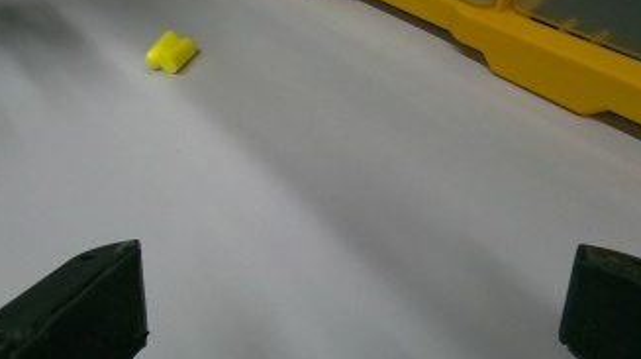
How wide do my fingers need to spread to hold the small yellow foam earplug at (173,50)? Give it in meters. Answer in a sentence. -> Measured across, the small yellow foam earplug at (173,50) comes to 0.025 m.
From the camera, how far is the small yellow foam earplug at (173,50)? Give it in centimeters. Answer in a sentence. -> Looking through the camera, the small yellow foam earplug at (173,50) is about 24.4 cm away.
